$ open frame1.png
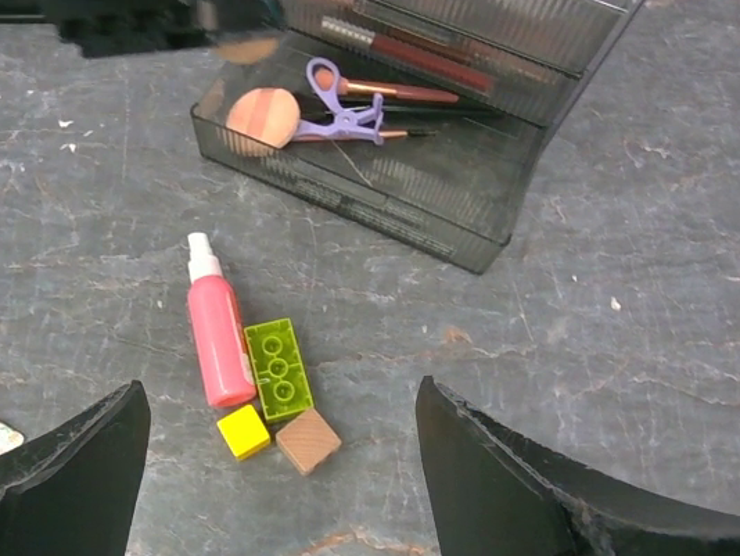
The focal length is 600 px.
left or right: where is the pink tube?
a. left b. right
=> a. left
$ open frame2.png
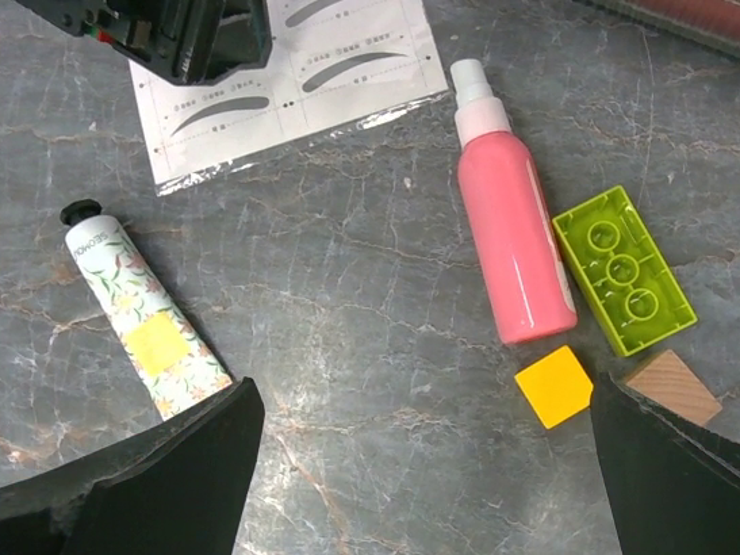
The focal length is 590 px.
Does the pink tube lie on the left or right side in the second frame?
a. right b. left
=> a. right
